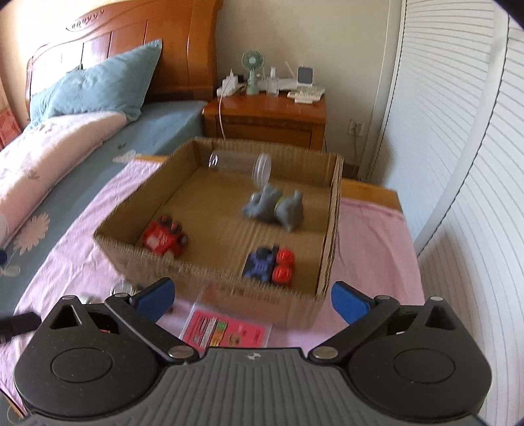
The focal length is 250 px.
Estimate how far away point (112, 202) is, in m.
0.393
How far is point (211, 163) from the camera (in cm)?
36.9
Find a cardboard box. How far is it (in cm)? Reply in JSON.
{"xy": [206, 200], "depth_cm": 36.9}
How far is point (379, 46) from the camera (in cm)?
80.9
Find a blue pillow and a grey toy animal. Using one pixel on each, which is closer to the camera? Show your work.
Blue pillow: at (115, 85), depth ≈ 79.1 cm
Grey toy animal: at (266, 206), depth ≈ 30.4 cm
Comparison: 30.4 < 79.1
Closer: grey toy animal
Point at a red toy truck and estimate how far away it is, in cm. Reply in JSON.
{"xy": [164, 237], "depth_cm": 27.6}
